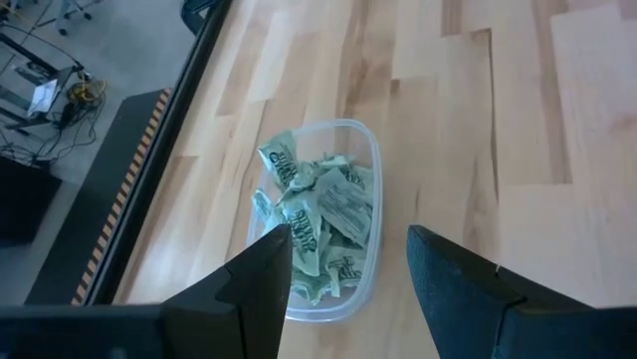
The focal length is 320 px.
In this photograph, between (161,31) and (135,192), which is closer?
(135,192)

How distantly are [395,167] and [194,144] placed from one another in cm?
25.2

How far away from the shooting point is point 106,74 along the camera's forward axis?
266.6 cm

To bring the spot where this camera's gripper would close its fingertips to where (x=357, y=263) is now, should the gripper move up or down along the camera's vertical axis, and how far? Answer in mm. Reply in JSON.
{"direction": "down", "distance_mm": 39}

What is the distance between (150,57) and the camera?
2463mm

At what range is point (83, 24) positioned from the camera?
3.34 meters

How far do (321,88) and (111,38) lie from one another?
3.46 metres

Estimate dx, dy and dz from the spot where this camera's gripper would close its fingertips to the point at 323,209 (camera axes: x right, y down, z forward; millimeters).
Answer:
(-8, 0, 121)

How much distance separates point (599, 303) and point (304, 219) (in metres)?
0.18

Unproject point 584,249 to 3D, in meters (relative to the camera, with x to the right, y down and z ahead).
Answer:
(0.160, 0.041, 0.193)

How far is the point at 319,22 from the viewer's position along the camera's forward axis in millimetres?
393

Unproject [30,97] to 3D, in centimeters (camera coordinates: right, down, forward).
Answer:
(-251.2, -73.4, 275.3)

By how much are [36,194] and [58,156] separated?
437 millimetres

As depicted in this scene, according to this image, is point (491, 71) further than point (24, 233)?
No

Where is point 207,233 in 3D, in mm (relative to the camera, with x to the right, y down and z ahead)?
(-114, 52, 323)

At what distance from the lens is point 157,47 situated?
2.49 meters

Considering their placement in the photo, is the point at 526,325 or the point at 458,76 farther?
the point at 458,76

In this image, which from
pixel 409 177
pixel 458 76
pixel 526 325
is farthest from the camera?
pixel 458 76

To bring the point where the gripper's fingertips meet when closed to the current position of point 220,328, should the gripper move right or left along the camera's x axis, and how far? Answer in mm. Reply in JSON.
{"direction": "left", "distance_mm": 26}

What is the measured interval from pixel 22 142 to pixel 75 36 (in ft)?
4.47

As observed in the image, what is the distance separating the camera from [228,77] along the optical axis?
0.42 meters

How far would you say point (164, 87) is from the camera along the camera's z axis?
219.9cm

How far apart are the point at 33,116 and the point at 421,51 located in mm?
3326

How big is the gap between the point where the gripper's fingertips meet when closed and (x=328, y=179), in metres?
0.12

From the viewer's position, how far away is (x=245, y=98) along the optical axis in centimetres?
39.0

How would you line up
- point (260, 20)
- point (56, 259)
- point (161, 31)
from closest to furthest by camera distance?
point (260, 20)
point (56, 259)
point (161, 31)

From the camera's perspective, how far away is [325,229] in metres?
0.23
